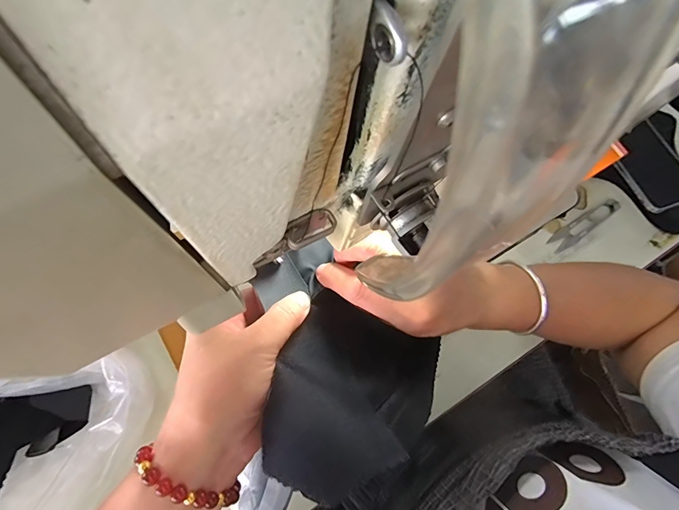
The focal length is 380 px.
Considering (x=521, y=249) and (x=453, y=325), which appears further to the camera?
(x=521, y=249)

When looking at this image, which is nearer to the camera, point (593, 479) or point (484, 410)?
point (593, 479)

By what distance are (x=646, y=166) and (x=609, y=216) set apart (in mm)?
94

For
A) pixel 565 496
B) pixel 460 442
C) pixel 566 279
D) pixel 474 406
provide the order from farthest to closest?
pixel 474 406 → pixel 460 442 → pixel 566 279 → pixel 565 496

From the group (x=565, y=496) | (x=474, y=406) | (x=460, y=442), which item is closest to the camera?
(x=565, y=496)

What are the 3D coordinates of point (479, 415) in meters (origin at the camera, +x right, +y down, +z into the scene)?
(0.186, 0.213, 0.500)

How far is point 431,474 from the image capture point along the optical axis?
39.5 cm

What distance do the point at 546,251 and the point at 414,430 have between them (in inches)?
13.66

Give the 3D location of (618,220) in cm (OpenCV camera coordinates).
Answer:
(36.6, -4.6, 49.6)

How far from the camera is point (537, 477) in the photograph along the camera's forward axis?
0.833 ft

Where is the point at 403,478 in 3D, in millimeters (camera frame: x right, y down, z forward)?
(72, 253, 427)

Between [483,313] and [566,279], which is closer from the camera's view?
[483,313]

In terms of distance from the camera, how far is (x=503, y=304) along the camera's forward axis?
0.289m

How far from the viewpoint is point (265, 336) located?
0.219 metres

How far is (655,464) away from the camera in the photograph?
23.6 cm

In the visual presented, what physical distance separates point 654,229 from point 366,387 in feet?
1.578

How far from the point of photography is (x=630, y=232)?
0.492m

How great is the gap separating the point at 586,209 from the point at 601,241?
0.161ft

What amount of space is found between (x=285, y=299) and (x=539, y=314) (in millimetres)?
205

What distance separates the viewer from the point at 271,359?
0.219 meters

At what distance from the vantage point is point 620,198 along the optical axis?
50.3 centimetres

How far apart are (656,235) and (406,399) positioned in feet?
1.481

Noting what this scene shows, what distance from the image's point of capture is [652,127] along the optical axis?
21.02 inches
